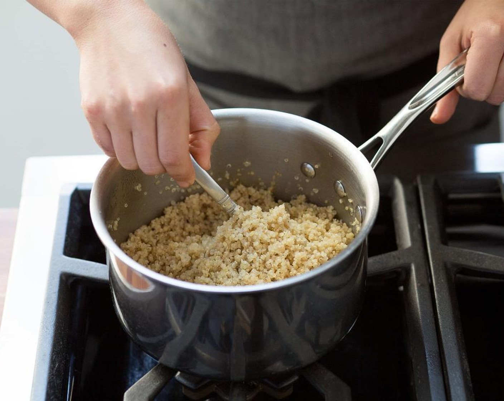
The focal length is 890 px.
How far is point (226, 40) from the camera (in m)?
0.89
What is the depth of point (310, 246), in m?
0.69
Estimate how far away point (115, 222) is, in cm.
71.3
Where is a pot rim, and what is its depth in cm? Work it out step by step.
Position in the image: (256, 287)
Edge pixels: (101, 241), (377, 182)
Size in pixels = √((377 − 101)² + (241 − 182)²) = 282 px
Real size ≈ 20.1 cm
Depth = focal length × real size / size in pixels = 890 × 20.1 / 282 = 63.4 cm
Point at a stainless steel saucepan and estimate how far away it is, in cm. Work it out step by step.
Position in the image: (262, 307)
Edge pixels: (141, 345), (464, 57)
Size in pixels = √((464 − 141)² + (345 − 57)²) = 433 px
Real size ≈ 31.4 cm
Depth = focal length × real size / size in pixels = 890 × 31.4 / 433 = 64.5 cm
